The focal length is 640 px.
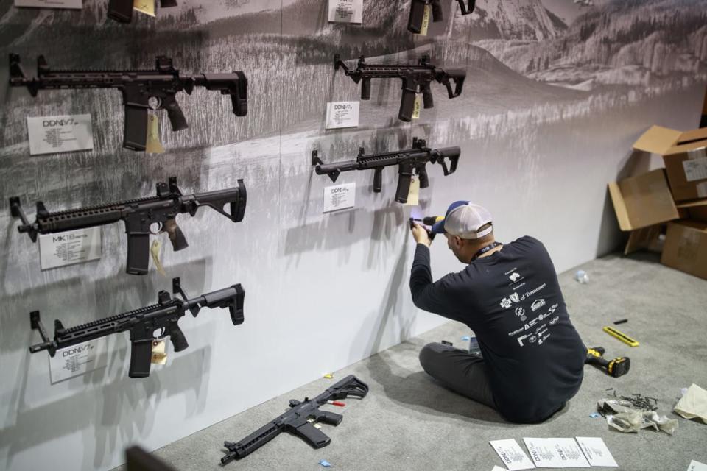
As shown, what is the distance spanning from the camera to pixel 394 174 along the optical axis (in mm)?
3434

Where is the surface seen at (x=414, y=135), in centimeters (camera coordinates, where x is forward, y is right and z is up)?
(348, 33, 54)

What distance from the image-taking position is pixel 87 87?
2.11 m

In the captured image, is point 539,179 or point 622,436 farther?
point 539,179

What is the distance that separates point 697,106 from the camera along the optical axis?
5996 millimetres

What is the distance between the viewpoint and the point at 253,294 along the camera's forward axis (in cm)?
297

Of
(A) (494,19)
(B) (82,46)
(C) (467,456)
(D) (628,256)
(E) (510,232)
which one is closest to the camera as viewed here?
(B) (82,46)

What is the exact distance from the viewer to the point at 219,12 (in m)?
2.45

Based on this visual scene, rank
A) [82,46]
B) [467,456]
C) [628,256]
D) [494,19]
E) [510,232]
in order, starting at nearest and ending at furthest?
[82,46], [467,456], [494,19], [510,232], [628,256]

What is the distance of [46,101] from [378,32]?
5.15 ft

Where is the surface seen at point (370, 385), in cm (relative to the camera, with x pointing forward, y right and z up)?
(344, 9, -80)

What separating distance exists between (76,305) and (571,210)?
3.87m

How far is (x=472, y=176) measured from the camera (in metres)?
3.96

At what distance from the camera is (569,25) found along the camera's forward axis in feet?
14.4

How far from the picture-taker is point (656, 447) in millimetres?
2992

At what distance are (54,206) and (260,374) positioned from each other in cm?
135

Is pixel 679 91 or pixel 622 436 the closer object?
pixel 622 436

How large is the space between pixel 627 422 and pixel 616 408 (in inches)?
4.2

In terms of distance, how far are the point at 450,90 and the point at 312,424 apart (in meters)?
1.84

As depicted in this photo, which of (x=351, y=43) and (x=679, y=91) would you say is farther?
(x=679, y=91)

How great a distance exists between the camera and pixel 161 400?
9.14 feet

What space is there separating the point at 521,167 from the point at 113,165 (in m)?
2.86

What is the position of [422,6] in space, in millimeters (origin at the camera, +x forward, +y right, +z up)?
(3061, 328, 1092)
